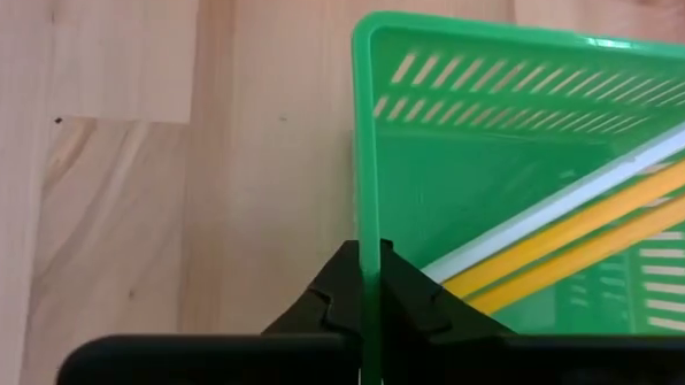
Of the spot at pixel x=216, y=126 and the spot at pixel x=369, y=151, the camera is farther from the spot at pixel x=216, y=126.
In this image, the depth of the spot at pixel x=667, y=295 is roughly sixteen centimetres.
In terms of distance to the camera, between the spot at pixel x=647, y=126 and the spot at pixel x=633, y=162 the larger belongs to the spot at pixel x=647, y=126.
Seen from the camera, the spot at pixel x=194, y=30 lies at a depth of fourteen centimetres.
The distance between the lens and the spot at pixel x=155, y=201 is thirteen centimetres.
